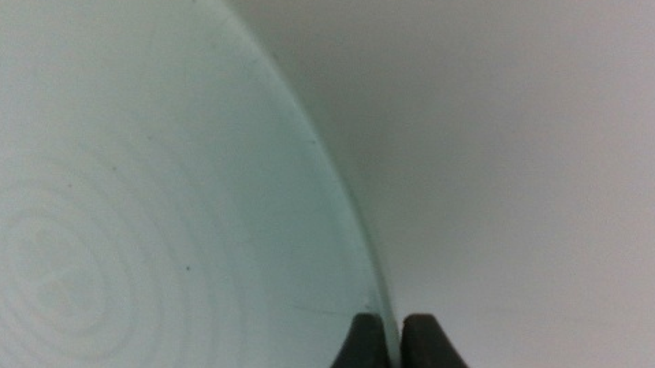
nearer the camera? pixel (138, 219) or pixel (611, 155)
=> pixel (138, 219)
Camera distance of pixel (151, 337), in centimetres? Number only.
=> 14.7
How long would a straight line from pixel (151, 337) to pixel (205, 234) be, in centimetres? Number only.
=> 3.2
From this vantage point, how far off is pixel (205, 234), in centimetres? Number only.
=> 13.4
